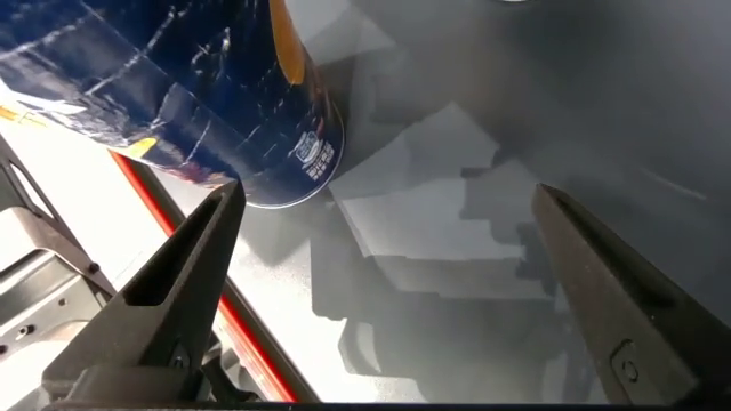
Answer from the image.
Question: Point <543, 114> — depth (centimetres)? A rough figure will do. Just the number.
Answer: 18

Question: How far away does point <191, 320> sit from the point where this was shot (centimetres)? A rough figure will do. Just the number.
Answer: 8

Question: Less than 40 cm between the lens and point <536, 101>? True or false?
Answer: true

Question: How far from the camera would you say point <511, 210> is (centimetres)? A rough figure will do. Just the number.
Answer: 17

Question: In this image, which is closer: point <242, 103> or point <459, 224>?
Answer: point <242, 103>

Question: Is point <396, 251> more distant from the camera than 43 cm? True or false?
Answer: false

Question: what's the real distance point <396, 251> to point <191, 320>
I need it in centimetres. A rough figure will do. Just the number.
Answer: 11

